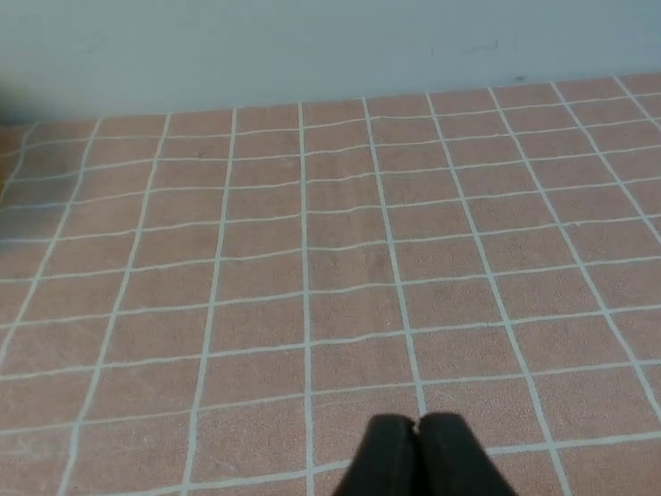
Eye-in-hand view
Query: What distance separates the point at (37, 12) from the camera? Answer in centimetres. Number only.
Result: 55.6
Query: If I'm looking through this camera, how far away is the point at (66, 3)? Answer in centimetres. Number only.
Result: 55.3
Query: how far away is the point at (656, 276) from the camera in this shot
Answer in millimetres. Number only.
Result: 404
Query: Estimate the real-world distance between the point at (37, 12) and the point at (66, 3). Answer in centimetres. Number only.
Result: 2.0
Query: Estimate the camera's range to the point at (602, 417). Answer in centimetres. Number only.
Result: 32.7
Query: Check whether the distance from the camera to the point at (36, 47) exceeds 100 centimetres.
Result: no
